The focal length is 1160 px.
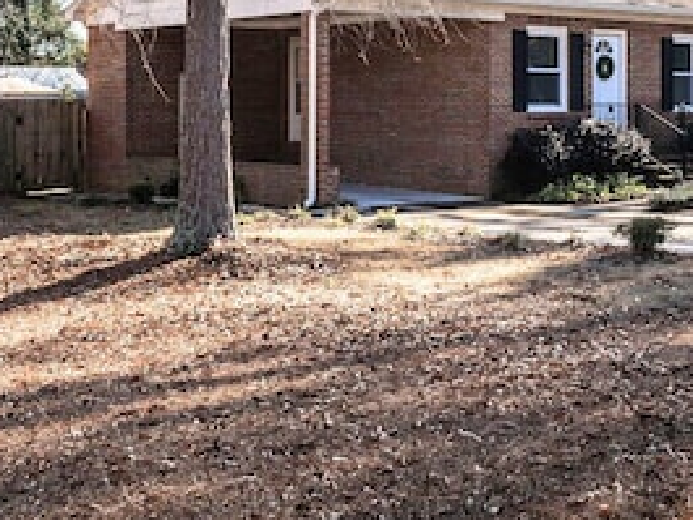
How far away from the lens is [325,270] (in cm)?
940

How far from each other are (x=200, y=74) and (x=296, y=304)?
8.60 ft

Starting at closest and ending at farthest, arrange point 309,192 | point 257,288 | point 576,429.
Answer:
point 576,429 → point 257,288 → point 309,192

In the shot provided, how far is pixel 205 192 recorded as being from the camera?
389 inches

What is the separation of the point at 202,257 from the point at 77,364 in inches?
125

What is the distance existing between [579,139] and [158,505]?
13.1 m

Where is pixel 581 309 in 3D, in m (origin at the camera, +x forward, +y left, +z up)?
(7.74, -1.54, -0.31)

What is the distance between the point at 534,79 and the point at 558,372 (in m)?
11.2

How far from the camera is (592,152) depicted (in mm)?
16500

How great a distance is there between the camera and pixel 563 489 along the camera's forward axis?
4.41m

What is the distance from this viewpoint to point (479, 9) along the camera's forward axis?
1580 centimetres

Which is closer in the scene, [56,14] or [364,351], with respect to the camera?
[364,351]

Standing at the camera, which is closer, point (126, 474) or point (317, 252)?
point (126, 474)

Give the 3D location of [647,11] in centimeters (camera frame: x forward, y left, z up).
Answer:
(1750, -458, 378)

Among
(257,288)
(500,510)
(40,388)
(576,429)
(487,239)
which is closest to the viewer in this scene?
(500,510)

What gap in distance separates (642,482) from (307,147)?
11.1m

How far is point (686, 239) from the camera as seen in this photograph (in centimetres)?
1161

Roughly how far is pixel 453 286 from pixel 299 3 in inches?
283

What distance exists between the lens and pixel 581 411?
5.36 metres

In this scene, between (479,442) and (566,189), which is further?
(566,189)

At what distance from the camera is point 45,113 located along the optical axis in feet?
60.0

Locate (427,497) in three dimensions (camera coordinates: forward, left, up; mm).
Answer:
(4326, -290, -846)

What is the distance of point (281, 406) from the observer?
5553 mm
